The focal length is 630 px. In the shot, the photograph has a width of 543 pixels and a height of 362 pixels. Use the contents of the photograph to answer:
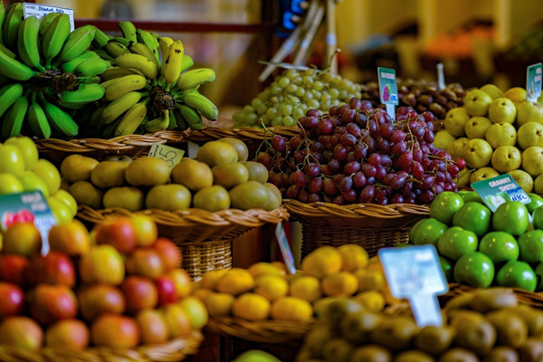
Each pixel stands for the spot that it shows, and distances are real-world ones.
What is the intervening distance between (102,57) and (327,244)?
97 centimetres

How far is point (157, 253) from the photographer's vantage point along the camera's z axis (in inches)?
46.6

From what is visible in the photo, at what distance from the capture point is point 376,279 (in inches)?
53.8

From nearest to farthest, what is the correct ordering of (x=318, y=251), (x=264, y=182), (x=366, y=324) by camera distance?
(x=366, y=324), (x=318, y=251), (x=264, y=182)

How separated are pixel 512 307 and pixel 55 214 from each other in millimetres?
984

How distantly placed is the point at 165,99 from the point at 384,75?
793mm

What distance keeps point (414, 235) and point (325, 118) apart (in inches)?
20.3

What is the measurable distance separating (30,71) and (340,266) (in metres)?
1.03

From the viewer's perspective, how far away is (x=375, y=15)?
6863 millimetres

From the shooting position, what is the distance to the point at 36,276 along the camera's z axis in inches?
43.4

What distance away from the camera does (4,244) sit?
1163mm

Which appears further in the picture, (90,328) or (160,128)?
(160,128)

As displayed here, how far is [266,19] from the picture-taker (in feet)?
13.0

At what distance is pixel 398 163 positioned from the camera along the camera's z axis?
1.90 m

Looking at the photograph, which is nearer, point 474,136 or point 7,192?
point 7,192

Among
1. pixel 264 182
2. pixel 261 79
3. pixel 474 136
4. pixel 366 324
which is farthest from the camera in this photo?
pixel 261 79

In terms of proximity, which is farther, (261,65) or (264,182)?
(261,65)

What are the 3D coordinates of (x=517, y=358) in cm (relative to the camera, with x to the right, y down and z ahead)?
(44, 32, 111)

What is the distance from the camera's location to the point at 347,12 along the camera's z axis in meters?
6.98

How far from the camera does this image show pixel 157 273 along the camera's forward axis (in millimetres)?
1159

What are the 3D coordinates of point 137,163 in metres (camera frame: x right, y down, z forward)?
(-0.33, -0.04, 1.54)

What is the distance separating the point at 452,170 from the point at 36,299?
139cm

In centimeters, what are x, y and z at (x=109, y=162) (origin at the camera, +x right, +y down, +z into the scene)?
(-42, -5, 162)
